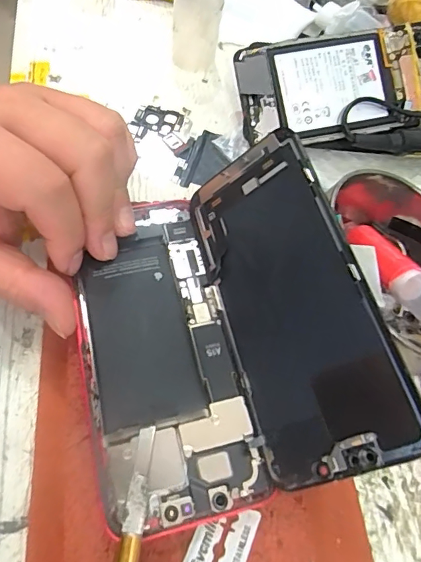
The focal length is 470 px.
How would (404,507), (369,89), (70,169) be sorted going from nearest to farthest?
1. (70,169)
2. (404,507)
3. (369,89)

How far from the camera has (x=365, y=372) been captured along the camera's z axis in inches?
7.07

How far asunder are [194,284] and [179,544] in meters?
0.107

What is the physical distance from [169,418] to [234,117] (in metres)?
0.219

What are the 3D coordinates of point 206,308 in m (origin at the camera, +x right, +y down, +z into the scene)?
(-0.002, 0.012, 0.227)

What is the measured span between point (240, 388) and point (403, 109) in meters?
0.226

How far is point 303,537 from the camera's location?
0.201 meters

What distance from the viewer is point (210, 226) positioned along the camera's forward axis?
0.236m

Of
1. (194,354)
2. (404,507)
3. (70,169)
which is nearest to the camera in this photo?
(70,169)

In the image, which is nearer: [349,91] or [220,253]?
[220,253]

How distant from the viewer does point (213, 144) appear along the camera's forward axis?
31.7cm

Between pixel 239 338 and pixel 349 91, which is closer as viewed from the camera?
pixel 239 338

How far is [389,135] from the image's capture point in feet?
1.018

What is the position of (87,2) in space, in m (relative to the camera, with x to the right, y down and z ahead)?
(-0.103, -0.232, 0.368)

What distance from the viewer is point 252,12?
380 millimetres

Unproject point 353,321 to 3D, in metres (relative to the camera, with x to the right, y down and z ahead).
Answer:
(0.054, 0.014, 0.183)

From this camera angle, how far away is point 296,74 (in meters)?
0.308

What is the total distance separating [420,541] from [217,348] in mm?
130

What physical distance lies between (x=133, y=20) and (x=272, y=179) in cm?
25.0

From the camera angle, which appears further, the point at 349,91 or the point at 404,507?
the point at 349,91

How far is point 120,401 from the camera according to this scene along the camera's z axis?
0.203m

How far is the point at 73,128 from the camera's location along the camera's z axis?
198mm

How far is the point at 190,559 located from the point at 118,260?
0.126m
